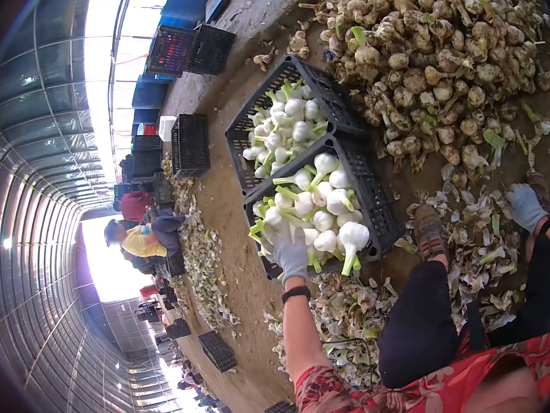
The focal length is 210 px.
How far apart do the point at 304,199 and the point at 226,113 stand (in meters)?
0.980

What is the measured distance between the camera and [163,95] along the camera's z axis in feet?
8.301

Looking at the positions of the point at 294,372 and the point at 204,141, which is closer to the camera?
the point at 294,372

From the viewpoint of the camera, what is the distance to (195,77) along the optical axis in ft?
4.620

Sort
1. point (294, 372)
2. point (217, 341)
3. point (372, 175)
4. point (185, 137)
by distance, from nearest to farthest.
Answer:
point (294, 372) < point (372, 175) < point (185, 137) < point (217, 341)

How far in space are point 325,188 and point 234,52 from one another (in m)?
0.965

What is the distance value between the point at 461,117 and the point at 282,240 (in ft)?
1.884

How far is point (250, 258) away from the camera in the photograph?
3.904 feet

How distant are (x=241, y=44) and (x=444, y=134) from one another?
1.012 meters

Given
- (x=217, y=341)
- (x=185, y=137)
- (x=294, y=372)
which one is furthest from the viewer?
(x=217, y=341)

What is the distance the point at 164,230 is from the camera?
174.2 cm

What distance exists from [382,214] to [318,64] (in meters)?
0.582

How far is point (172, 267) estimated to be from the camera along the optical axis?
2.470 meters

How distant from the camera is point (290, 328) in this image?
0.377 meters

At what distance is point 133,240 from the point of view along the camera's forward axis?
1.636 meters

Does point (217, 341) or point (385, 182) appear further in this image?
point (217, 341)

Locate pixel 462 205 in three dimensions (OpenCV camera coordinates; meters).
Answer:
(0.496, -0.001, 0.398)

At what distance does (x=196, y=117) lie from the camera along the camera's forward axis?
4.718ft

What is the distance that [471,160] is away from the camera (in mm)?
334

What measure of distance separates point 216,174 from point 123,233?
1.191m

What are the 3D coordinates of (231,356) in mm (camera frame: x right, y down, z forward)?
(-486, 1567, 1775)

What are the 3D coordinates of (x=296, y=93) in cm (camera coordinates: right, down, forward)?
(6.2, -34.7, 58.1)
